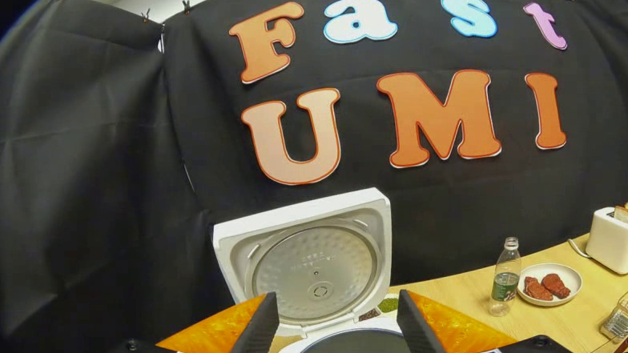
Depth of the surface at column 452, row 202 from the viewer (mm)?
617 mm

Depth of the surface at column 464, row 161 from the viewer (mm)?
595 mm

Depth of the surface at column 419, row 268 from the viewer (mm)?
663 mm

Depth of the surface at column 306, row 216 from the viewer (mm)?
295 mm

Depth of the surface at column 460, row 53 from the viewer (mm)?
559 mm

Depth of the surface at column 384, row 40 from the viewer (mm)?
627 mm

